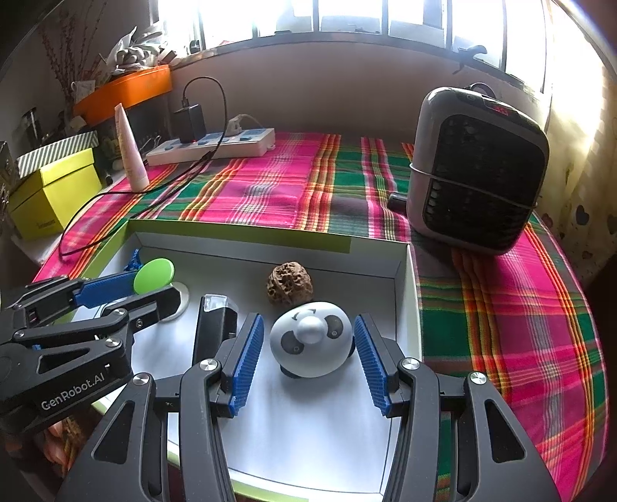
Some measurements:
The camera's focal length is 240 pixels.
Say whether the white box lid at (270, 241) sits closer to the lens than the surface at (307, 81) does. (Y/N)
Y

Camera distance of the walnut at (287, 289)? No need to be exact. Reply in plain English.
That's 13 centimetres.

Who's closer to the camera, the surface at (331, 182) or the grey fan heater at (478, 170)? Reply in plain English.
The closer one is the grey fan heater at (478, 170).

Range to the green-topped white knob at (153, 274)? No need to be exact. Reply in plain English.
Somewhere near 13 centimetres.

